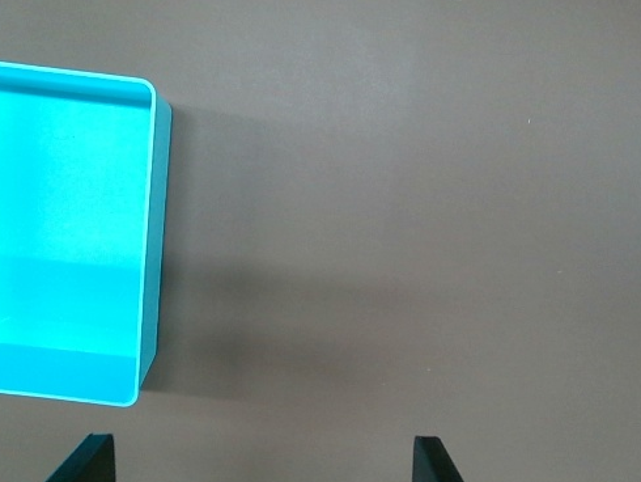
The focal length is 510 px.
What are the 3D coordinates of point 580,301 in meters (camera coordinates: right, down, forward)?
(0.305, 0.072, 0.605)

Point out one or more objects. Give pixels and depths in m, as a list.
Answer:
- bin (153, 225): 0.499 m

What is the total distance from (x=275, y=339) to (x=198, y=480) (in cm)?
21.0

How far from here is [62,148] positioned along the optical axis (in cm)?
54.1

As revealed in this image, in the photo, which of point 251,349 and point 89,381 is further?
point 251,349

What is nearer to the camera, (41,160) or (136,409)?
(41,160)

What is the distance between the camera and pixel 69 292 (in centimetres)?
56.7

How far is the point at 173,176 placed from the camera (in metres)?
0.555

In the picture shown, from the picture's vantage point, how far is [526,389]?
24.45 inches

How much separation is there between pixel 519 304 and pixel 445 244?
0.117m

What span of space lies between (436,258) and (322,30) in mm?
278

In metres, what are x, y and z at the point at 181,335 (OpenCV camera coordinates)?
(-0.164, 0.112, 0.586)

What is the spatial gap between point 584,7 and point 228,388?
0.576 metres

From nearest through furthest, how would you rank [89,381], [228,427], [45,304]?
1. [89,381]
2. [45,304]
3. [228,427]

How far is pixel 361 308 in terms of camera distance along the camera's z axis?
1.944 ft

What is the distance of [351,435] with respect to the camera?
62.0 cm

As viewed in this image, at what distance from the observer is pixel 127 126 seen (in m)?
0.541

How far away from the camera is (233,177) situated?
0.559 meters
